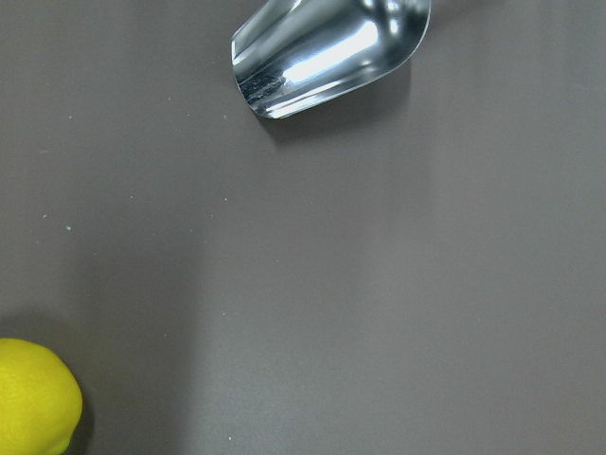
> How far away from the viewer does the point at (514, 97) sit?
Close to 13.7 in.
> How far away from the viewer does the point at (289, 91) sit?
Close to 12.7 in.
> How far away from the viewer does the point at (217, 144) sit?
Close to 13.2 in.
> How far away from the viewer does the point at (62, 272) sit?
Close to 12.9 in.
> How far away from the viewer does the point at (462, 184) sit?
Close to 13.6 in.
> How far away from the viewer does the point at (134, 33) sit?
Close to 13.1 in.
